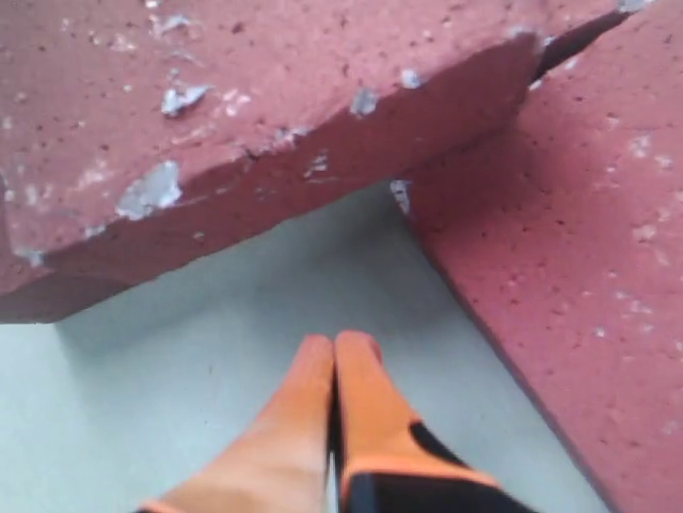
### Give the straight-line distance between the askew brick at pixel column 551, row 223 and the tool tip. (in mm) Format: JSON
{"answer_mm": 71}

